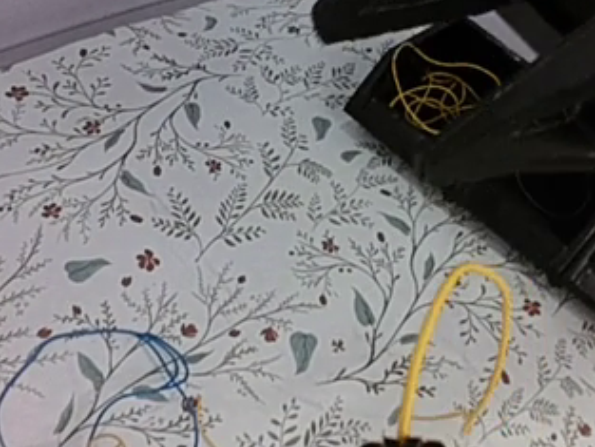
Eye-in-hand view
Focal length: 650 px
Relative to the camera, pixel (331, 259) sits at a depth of 0.502 meters.
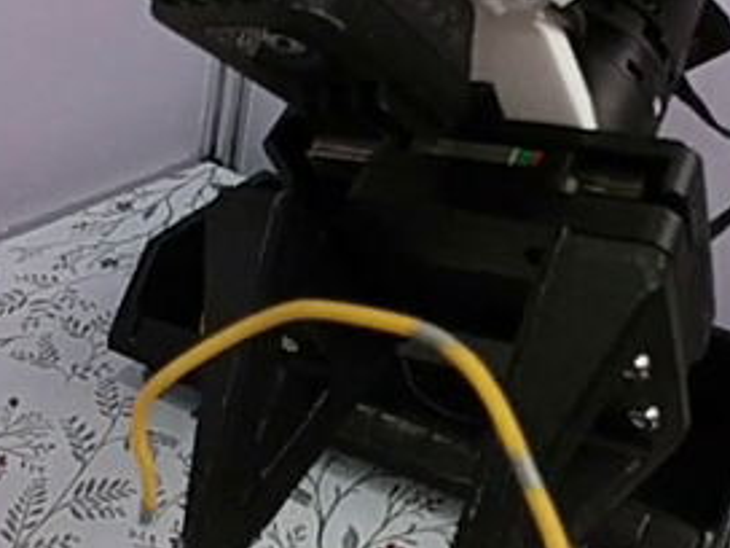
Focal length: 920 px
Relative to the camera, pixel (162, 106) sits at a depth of 0.804 meters.
